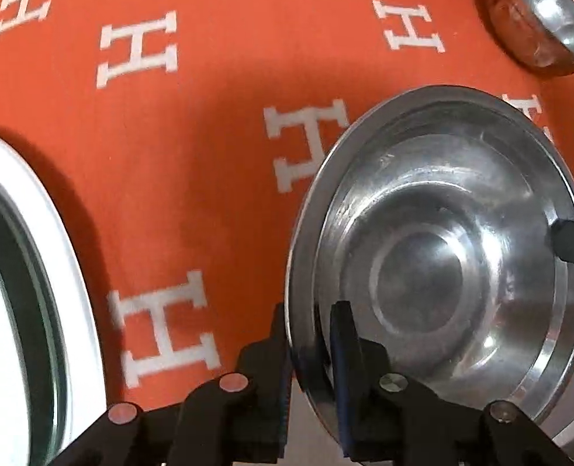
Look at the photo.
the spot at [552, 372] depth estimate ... 12.8cm
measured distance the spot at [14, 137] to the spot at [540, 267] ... 28.0cm
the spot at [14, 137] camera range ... 14.7cm
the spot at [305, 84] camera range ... 18.1cm
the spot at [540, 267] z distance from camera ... 14.6cm
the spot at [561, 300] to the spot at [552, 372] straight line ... 3.7cm
